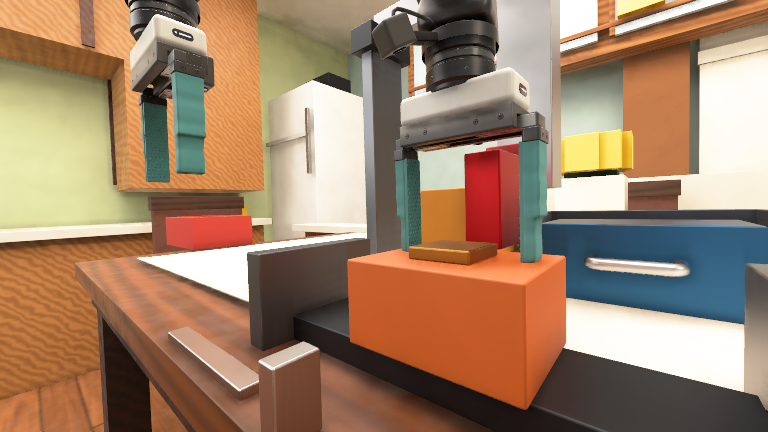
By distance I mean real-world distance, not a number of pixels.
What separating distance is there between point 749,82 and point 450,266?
2752 millimetres

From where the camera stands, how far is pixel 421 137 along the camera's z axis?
0.294m

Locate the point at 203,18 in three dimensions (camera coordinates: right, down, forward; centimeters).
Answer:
(-141.2, -154.5, 241.6)

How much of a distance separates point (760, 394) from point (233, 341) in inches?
18.07

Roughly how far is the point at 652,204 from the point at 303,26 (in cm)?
366.7

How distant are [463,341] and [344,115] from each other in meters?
3.147

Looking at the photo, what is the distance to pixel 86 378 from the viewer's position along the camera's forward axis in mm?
1750

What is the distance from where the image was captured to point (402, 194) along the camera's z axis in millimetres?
325

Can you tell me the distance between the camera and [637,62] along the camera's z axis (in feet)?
6.833

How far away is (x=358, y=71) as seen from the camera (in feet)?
13.479

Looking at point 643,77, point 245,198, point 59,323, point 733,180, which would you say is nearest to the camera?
point 733,180

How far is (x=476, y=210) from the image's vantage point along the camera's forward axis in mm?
337

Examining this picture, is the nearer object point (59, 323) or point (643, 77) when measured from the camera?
point (59, 323)

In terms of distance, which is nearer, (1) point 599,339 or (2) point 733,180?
(1) point 599,339

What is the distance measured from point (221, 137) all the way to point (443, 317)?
2762mm

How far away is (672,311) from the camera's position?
15.30 inches

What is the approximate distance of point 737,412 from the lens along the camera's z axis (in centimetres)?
18.5

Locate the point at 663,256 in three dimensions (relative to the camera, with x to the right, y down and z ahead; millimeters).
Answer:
(355, 51, 392)

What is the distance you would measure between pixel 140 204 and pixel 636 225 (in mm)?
3136

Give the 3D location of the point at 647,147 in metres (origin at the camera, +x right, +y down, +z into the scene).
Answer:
(1.764, -0.459, 2.068)

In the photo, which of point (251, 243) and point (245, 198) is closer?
point (251, 243)

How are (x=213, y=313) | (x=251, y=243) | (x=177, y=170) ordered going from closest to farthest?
(x=177, y=170), (x=213, y=313), (x=251, y=243)

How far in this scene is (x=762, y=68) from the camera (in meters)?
1.785
